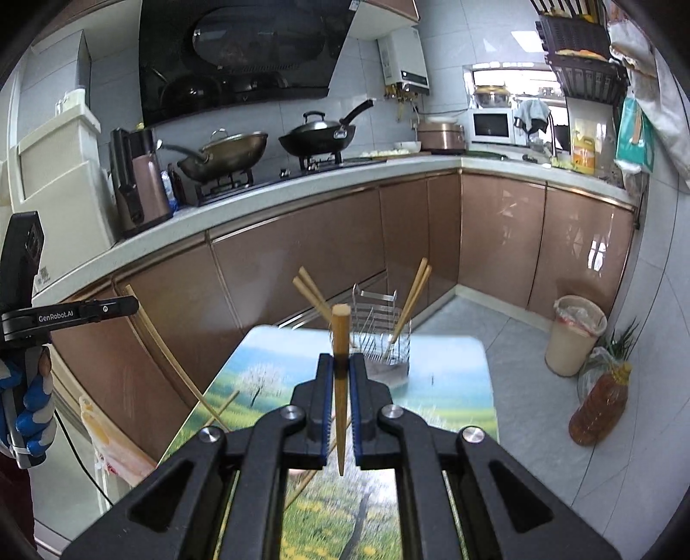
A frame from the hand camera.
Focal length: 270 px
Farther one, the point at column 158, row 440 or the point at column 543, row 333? The point at column 543, row 333
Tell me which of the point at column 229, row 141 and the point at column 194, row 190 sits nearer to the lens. The point at column 229, row 141
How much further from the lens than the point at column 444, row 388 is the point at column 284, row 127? 626 mm
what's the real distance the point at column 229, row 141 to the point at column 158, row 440 956 mm
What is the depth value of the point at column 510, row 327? 1176 mm
